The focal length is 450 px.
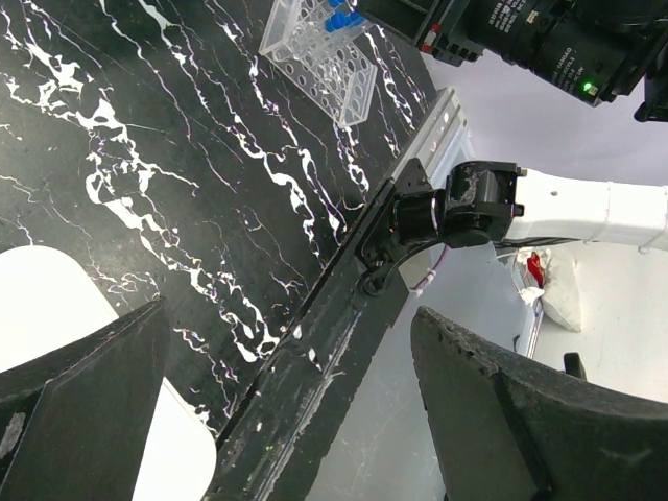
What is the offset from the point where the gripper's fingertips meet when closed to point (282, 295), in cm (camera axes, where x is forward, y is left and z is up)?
(27.9, 3.4, -2.4)

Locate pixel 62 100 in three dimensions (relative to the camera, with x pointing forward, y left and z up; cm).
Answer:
(28.3, 18.0, 9.9)

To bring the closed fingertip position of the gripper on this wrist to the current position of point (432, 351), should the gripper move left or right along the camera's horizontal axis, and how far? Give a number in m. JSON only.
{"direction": "right", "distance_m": 0.043}

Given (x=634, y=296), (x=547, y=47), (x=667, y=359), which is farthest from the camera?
(x=634, y=296)

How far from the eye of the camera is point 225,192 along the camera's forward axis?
38.4cm

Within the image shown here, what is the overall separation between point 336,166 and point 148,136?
22.7cm

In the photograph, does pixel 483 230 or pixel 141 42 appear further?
pixel 483 230

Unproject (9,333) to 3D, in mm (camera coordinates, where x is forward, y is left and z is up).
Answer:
(245, 189, -48)

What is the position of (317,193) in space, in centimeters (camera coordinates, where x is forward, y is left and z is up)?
(48.0, 1.8, 6.0)

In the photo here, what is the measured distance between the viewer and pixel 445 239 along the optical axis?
21.03 inches

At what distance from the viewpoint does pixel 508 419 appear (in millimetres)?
84

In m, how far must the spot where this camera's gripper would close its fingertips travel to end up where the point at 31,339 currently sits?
0.199

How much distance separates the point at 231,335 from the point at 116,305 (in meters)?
0.104

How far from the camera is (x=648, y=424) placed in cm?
5.2

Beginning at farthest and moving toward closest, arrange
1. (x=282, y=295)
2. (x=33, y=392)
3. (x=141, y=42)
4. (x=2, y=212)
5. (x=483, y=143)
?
(x=483, y=143) → (x=282, y=295) → (x=141, y=42) → (x=2, y=212) → (x=33, y=392)

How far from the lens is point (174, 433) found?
0.316 m

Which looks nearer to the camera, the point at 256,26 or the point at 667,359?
the point at 256,26

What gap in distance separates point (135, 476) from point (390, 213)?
0.480 m

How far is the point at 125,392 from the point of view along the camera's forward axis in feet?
0.346

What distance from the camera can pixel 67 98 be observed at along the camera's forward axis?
0.286 metres

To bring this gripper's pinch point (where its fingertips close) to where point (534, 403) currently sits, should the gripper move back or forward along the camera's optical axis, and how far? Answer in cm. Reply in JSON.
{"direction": "back", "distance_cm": 7.3}

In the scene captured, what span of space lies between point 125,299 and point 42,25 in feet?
0.620

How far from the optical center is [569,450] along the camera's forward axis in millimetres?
66

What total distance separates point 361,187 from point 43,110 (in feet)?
1.142

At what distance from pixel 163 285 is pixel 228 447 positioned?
0.148 meters

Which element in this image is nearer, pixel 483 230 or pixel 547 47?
pixel 547 47

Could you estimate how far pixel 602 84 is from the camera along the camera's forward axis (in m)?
0.302
